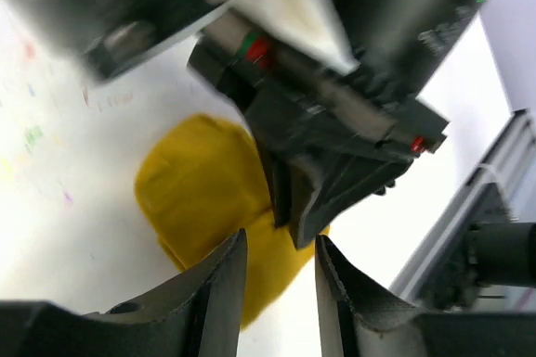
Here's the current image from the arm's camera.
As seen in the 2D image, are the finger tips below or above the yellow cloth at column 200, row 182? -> Below
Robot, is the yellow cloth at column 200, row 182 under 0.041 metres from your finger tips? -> No
